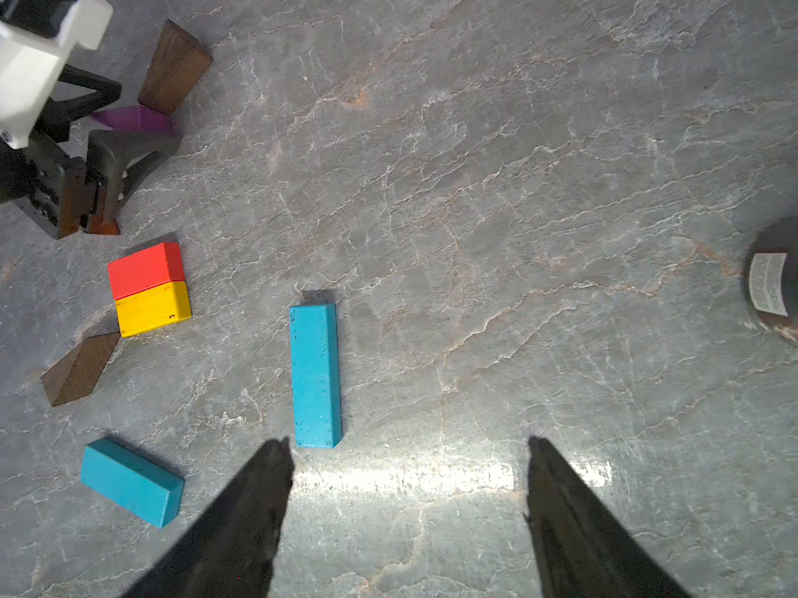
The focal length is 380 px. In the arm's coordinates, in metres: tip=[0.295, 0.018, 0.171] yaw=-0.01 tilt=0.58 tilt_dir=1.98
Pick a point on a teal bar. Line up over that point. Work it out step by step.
Teal bar: at (135, 482)
Going straight down, the gripper lands at: (464, 350)
Error right in the picture ≈ -0.253 m
Error up in the picture ≈ -0.108 m
Picture right, in the arm's axes = (cos(yaw), sin(yaw)) = (cos(-0.01), sin(-0.01)) = (1.000, -0.010)
Picture up, in the arm's axes = (-sin(yaw), cos(yaw)) = (0.010, 1.000)
Move = error right * picture right + error up * picture up = -0.253 * (1.000, -0.010) + (-0.108) * (0.010, 1.000) = (-0.254, -0.105) m
Goal = tip + move = (0.295, 0.018) + (-0.254, -0.105) = (0.041, -0.087) m
Distance to move = sqrt((-0.254)^2 + (-0.105)^2) = 0.275 m
Lined up already (within 0.02 m)? 0.275 >= 0.02, so no
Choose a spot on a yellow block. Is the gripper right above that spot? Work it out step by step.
Yellow block: at (158, 307)
Going straight down, the gripper lands at: (464, 350)
Error right in the picture ≈ -0.234 m
Error up in the picture ≈ 0.020 m
Picture right, in the arm's axes = (cos(yaw), sin(yaw)) = (cos(-0.01), sin(-0.01)) = (1.000, -0.010)
Picture up, in the arm's axes = (-sin(yaw), cos(yaw)) = (0.010, 1.000)
Move = error right * picture right + error up * picture up = -0.234 * (1.000, -0.010) + 0.020 * (0.010, 1.000) = (-0.234, 0.022) m
Goal = tip + move = (0.295, 0.018) + (-0.234, 0.022) = (0.061, 0.040) m
Distance to move = sqrt((-0.234)^2 + 0.022^2) = 0.235 m
Lined up (within 0.02 m)? 0.235 >= 0.02, so no
